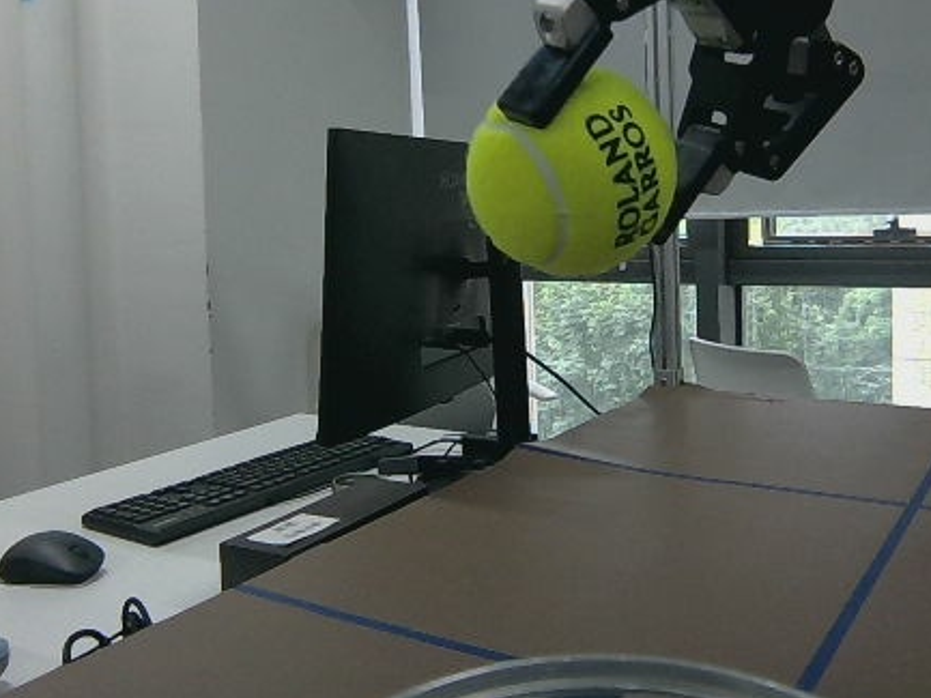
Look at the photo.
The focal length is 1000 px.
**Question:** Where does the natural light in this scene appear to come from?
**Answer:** The windows in the background

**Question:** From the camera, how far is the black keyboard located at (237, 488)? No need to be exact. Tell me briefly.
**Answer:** Close to 49 inches.

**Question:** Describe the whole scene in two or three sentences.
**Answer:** A black gripper at the top holds a bright tennis ball over a brown surface marked with blue lines. To the left, a white desk holds a monitor, a keyboard and a mouse. Behind them are pale walls or curtains, a white chair and windows with green trees outside.

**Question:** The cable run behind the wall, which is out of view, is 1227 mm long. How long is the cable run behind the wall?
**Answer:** 1227 mm

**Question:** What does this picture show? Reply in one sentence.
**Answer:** A black robotic gripper holds a yellow-green tennis ball above a brown work surface, next to a white desk with computer equipment.

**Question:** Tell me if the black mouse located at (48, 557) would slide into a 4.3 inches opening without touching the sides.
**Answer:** yes

